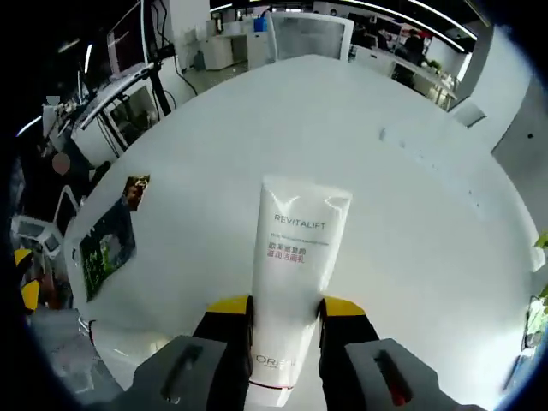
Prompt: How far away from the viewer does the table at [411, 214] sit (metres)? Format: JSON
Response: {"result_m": 0.21}

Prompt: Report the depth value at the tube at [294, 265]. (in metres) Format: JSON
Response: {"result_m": 0.09}

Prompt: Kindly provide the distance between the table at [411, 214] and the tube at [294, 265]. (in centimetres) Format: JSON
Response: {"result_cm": 20}

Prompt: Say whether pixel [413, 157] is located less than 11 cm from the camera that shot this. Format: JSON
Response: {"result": false}

